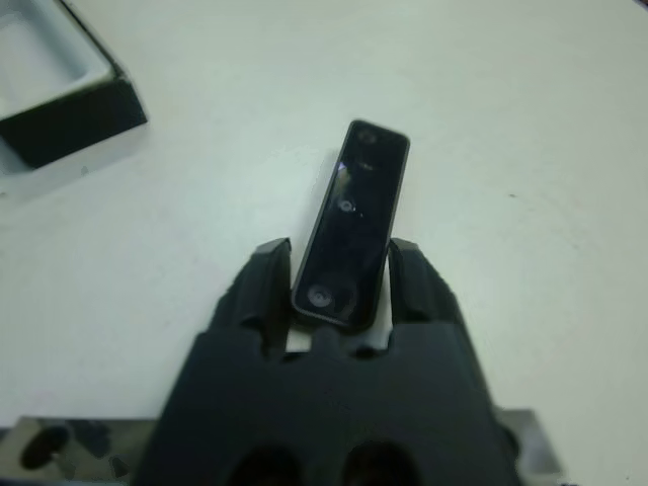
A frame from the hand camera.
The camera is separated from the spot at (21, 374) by 8.5 cm.
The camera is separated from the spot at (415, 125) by 15.5 cm.
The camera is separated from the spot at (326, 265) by 10.2 cm.
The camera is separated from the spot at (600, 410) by 11.3 cm.
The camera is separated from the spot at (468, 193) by 14.3 cm.
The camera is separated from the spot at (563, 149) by 16.9 cm.
